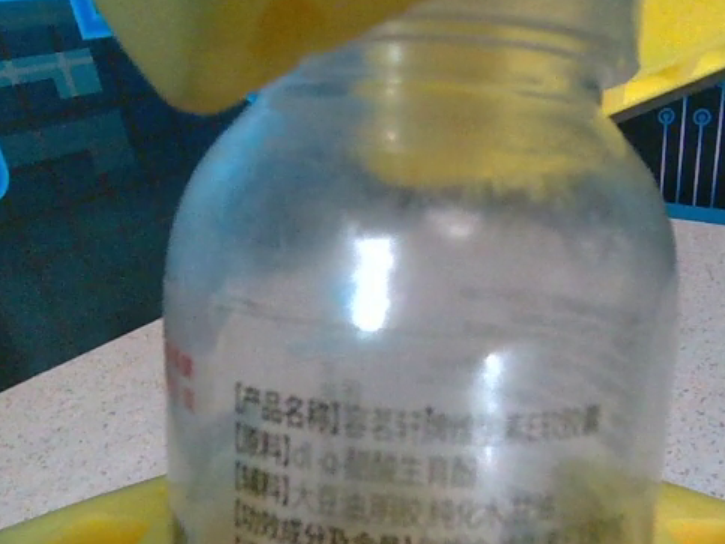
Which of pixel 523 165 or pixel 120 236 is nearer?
pixel 523 165

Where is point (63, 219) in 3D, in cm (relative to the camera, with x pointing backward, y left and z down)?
(-48.9, 24.4, -4.3)

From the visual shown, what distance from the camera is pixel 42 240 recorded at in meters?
0.482

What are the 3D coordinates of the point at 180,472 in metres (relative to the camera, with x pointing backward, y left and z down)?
(-0.059, 0.018, 0.020)

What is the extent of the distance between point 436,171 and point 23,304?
51.2cm

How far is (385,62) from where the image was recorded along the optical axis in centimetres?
5.2

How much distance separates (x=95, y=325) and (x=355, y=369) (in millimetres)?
528

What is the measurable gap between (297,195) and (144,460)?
36.6 cm

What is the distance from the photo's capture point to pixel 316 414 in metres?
0.050

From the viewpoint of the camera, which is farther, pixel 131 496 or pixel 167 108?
pixel 167 108

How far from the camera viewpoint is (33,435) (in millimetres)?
416

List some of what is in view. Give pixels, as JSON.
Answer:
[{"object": "clear plastic bottle", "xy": [418, 370]}]

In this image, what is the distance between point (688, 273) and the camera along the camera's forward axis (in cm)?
47.5

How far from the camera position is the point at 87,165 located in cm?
49.4

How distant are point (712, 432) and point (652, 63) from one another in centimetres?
30.8

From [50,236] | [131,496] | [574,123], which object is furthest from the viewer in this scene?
[50,236]

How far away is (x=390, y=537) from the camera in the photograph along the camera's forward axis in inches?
1.89

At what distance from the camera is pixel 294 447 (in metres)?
0.050
